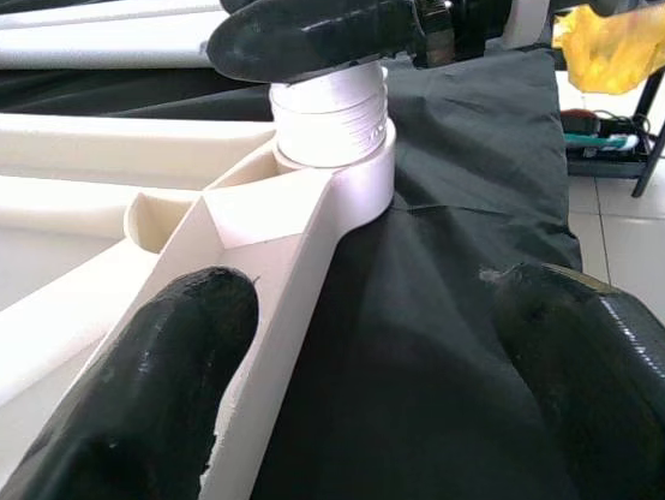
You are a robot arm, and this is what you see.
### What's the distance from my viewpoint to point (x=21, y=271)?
20.3 cm.

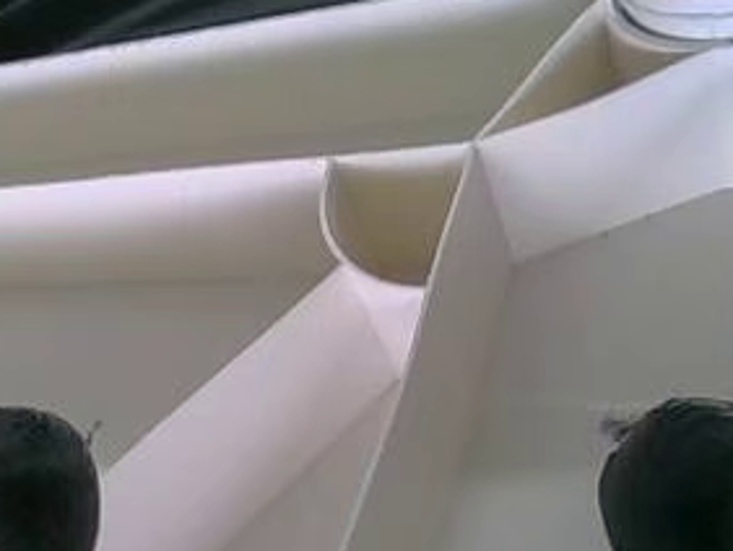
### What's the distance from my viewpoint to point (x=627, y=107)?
18.4 cm.

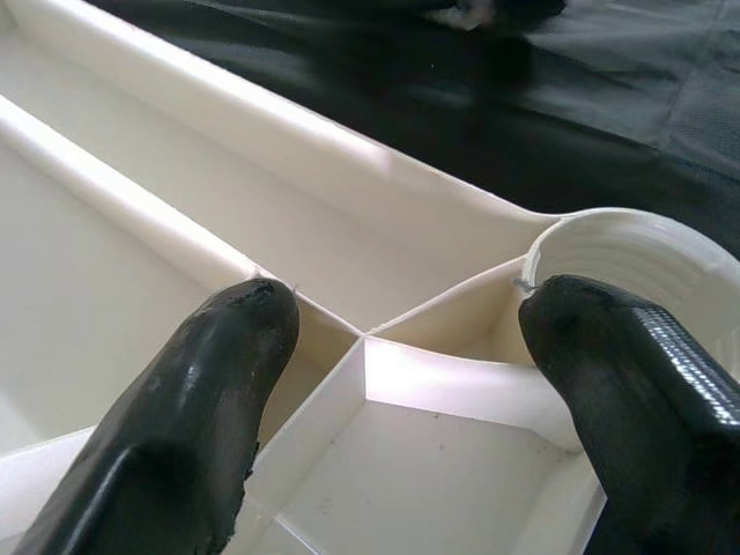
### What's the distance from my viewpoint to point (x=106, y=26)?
18.4 cm.

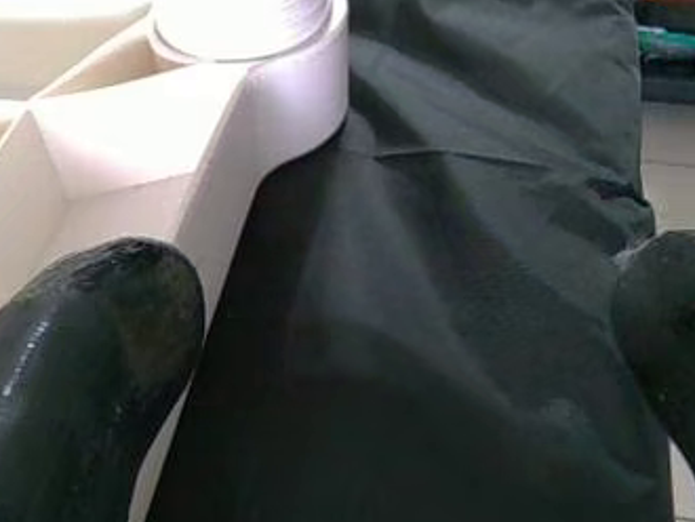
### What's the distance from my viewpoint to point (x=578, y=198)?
22.3 cm.

